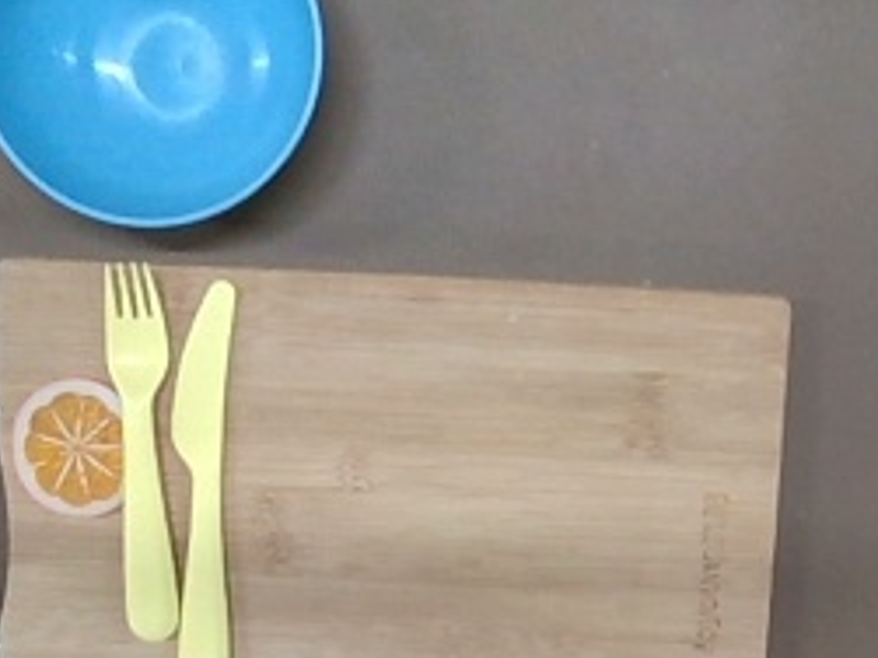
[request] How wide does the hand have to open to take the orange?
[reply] 4.5 cm
